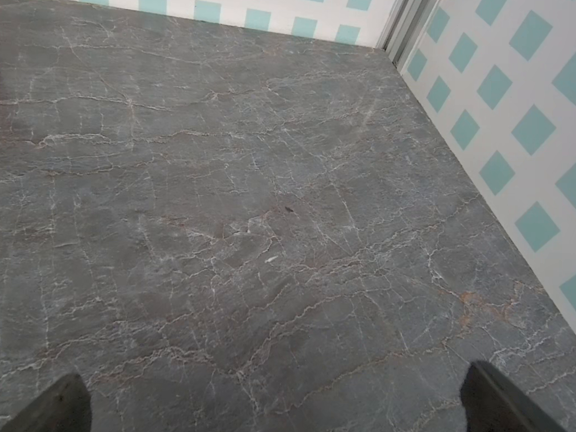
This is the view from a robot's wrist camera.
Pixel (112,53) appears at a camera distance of 30.7 centimeters.
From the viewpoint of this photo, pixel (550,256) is 31.4 centimeters away.
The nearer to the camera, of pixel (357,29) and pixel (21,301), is pixel (21,301).
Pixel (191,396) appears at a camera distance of 17.1 centimeters.
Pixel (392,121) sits 36.4 centimeters from the camera.
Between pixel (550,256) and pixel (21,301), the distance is 36.5 centimeters.
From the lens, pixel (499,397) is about 8.7 centimeters away.
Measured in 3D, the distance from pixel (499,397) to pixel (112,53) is 34.1 centimeters.
